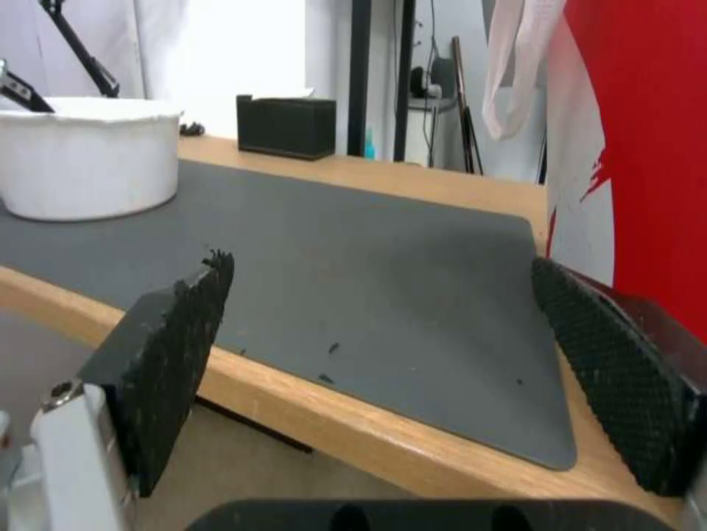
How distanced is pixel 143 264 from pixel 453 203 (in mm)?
460

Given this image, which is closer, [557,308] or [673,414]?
[673,414]

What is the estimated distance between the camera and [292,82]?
919 mm

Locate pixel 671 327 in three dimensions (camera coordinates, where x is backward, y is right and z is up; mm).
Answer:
(-85, 76, -11)

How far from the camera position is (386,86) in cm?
145.8

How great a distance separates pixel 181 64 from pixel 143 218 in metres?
0.711

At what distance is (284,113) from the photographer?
791 millimetres

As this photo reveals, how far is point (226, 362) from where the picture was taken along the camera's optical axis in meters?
0.257

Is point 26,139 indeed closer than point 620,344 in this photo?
No

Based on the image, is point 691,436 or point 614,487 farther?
point 614,487

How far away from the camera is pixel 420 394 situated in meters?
0.232

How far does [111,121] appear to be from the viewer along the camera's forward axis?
0.411 meters

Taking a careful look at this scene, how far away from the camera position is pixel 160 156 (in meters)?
0.477

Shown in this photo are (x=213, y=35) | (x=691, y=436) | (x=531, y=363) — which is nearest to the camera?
(x=691, y=436)

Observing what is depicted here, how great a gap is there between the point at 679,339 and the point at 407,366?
183mm

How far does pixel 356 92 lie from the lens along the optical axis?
1.012 m

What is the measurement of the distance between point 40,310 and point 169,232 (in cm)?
14.7

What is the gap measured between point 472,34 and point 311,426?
10.061ft

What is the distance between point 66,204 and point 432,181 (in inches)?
23.22

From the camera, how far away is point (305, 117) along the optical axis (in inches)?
30.62

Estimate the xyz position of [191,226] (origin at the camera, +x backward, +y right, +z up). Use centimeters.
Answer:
(-45.9, -20.9, 3.9)

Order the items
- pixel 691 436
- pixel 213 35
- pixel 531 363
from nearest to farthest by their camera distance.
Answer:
pixel 691 436
pixel 531 363
pixel 213 35

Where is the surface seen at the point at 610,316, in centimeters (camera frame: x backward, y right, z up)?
(-9.1, 6.6, -0.9)
